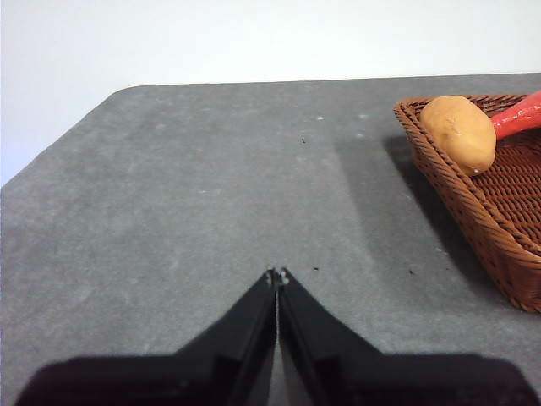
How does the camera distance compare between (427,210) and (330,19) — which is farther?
(330,19)

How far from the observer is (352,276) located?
29.4 centimetres

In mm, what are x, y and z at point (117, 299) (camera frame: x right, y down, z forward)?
(-117, 70, 282)

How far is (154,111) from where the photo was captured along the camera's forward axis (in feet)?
2.028

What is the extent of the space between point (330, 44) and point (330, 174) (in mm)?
365

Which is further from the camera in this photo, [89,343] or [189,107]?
[189,107]

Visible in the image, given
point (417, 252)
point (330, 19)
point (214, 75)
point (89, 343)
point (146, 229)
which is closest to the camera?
point (89, 343)

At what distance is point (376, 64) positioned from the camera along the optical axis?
706mm

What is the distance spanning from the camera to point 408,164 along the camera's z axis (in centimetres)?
43.7

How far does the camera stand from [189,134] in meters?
0.527

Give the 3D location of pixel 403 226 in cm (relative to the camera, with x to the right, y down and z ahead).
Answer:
(11.3, 2.0, 34.3)

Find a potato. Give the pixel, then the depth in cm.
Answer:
[459, 132], 35.6 cm

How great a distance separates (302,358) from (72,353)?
0.718ft

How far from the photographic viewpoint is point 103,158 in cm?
47.5

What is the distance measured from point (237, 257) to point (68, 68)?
23.44 inches

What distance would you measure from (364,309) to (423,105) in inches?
10.64

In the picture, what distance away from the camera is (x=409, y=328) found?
252mm

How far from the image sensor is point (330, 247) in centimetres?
32.2

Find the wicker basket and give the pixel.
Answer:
[499, 211]
